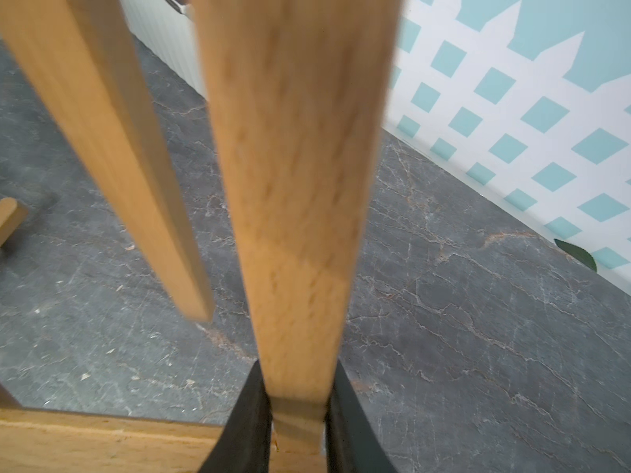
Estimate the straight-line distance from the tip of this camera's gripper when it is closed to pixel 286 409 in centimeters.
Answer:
1.5

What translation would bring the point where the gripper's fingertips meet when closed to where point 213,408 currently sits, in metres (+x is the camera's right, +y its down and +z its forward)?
(-0.089, 0.098, 0.144)

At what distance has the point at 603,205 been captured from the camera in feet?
1.032

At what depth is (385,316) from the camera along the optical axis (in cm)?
30.2

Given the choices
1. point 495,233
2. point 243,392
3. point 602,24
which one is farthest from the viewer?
point 495,233

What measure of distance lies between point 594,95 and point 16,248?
0.608m

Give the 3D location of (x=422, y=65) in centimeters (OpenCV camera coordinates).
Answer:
(13.4, -20.2, 33.8)

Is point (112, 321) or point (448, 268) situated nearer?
point (112, 321)

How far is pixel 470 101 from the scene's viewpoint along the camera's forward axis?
32.8 centimetres

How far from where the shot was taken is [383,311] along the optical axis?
11.98 inches

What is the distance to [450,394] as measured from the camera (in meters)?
0.279

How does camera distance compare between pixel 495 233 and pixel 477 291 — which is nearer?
pixel 477 291

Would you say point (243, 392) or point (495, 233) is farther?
point (495, 233)

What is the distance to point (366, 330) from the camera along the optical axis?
0.293m

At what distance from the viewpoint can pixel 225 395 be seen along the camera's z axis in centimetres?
24.6

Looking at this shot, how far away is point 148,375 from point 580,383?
444mm

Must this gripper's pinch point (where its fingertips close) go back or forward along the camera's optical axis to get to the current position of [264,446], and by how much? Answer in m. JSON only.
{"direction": "back", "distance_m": 0.024}

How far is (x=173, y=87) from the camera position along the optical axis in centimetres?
40.7

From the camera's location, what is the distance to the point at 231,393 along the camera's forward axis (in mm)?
247

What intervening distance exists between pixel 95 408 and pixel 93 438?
0.175 m

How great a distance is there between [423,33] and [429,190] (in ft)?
0.595

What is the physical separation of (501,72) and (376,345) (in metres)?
0.303

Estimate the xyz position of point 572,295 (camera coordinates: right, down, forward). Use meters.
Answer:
(0.312, 0.067, 0.345)

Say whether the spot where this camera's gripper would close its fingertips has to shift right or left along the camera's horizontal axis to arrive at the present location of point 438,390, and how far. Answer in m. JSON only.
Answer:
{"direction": "right", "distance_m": 0.128}

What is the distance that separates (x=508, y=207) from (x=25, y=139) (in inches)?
25.86

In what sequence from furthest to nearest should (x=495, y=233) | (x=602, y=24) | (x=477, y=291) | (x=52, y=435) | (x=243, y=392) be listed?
(x=495, y=233), (x=477, y=291), (x=602, y=24), (x=52, y=435), (x=243, y=392)

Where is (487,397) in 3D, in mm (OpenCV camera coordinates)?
(173, 153, 284)
